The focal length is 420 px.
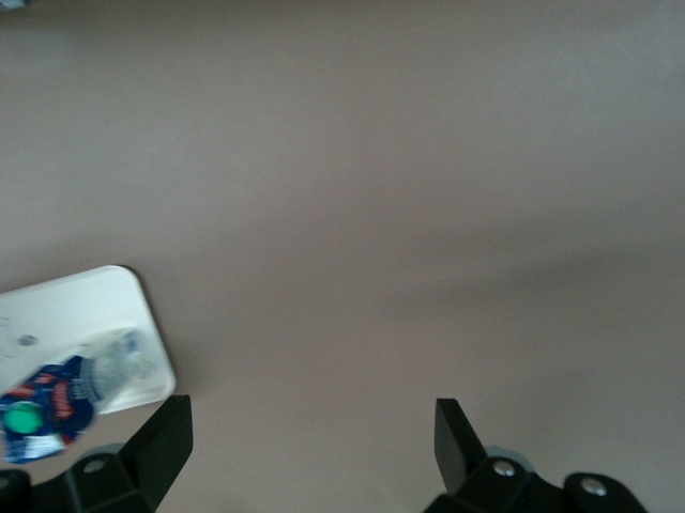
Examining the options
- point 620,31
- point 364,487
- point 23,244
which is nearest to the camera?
point 620,31

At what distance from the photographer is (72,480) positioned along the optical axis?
0.332 ft

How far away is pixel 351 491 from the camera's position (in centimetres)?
68.1

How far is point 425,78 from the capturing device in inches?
21.75

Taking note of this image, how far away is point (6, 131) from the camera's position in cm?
57.4

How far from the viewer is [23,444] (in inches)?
17.40

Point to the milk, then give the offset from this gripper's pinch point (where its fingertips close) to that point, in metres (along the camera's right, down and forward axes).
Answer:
(48, 404), offset (-0.314, 0.101, 0.285)

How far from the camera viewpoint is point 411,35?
21.35 inches

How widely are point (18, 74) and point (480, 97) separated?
627 mm

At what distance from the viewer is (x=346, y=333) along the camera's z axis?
2.054ft

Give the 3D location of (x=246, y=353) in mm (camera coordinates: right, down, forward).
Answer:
(-151, 146, 634)

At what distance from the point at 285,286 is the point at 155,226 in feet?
0.678

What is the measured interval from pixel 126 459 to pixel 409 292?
0.521 m

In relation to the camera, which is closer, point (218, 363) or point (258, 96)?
point (258, 96)

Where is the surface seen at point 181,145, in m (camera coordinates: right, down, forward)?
(-0.228, -0.157, 0.574)

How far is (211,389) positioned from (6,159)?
444mm

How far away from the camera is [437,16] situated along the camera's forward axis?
1.763 ft

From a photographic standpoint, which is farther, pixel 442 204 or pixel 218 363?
pixel 218 363
